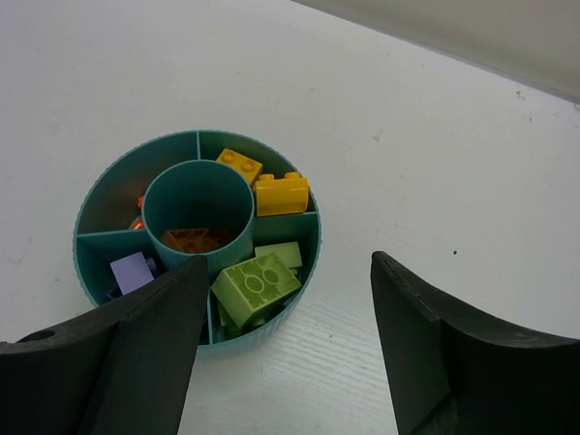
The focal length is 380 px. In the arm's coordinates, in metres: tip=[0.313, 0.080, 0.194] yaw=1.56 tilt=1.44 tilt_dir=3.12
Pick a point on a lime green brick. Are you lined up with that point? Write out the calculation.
Lime green brick: pixel (255, 286)
Spot straight below the gripper: (275, 319)
Gap right in the image ≈ -0.012 m
Gap up in the image ≈ 0.023 m
Image right, in the arm's axes = (cos(yaw), sin(yaw)) = (cos(1.56), sin(1.56)) = (0.011, 1.000)
Image up, in the arm's axes = (-sin(yaw), cos(yaw)) = (-1.000, 0.011)
Move = gap right × image right + gap up × image up = -0.012 × (0.011, 1.000) + 0.023 × (-1.000, 0.011) = (-0.023, -0.012) m
Target = tip + move = (0.313, 0.080) + (-0.023, -0.012) = (0.290, 0.068) m
Length of the move = √((-0.023)² + (-0.012)²) = 0.026 m
Lined up (within 0.02 m)? 0.026 ≥ 0.02, so no
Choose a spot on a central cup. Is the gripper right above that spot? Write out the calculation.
Central cup: pixel (195, 194)
Spot straight below the gripper: (275, 319)
Gap right in the image ≈ -0.056 m
Gap up in the image ≈ 0.080 m
Image right, in the arm's axes = (cos(yaw), sin(yaw)) = (cos(1.56), sin(1.56)) = (0.011, 1.000)
Image up, in the arm's axes = (-sin(yaw), cos(yaw)) = (-1.000, 0.011)
Move = gap right × image right + gap up × image up = -0.056 × (0.011, 1.000) + 0.080 × (-1.000, 0.011) = (-0.081, -0.055) m
Target = tip + move = (0.313, 0.080) + (-0.081, -0.055) = (0.232, 0.025) m
Length of the move = √((-0.081)² + (-0.055)²) = 0.098 m
Lined up (within 0.02 m)? 0.098 ≥ 0.02, so no
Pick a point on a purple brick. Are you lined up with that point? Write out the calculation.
Purple brick: pixel (132, 272)
Spot straight below the gripper: (275, 319)
Gap right in the image ≈ -0.086 m
Gap up in the image ≈ 0.029 m
Image right, in the arm's axes = (cos(yaw), sin(yaw)) = (cos(1.56), sin(1.56)) = (0.011, 1.000)
Image up, in the arm's axes = (-sin(yaw), cos(yaw)) = (-1.000, 0.011)
Move = gap right × image right + gap up × image up = -0.086 × (0.011, 1.000) + 0.029 × (-1.000, 0.011) = (-0.030, -0.086) m
Target = tip + move = (0.313, 0.080) + (-0.030, -0.086) = (0.283, -0.006) m
Length of the move = √((-0.030)² + (-0.086)²) = 0.091 m
Lined up (within 0.02 m)? 0.091 ≥ 0.02, so no
